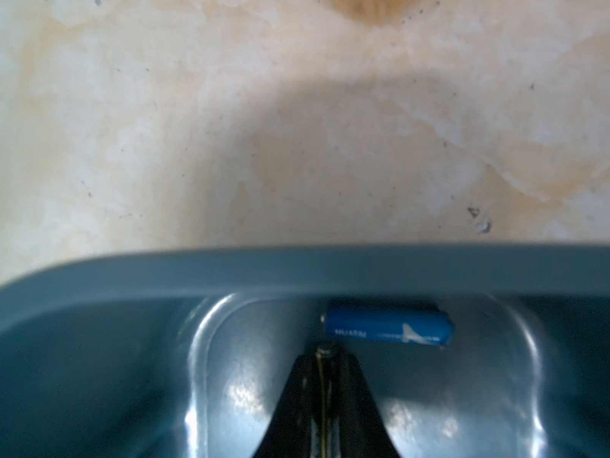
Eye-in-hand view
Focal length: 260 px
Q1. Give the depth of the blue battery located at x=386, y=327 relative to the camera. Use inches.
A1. 3.3 inches

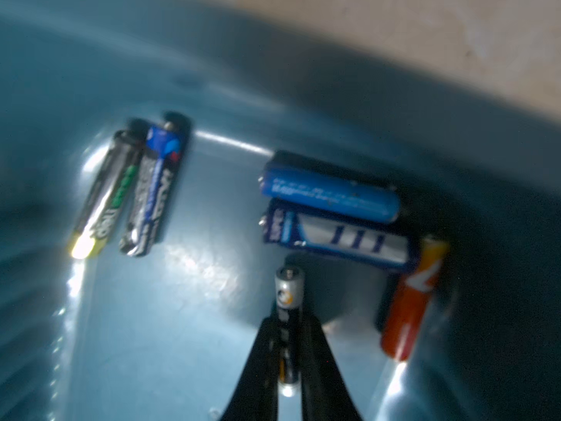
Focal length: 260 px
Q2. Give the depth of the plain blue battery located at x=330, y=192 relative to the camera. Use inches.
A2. 3.0 inches

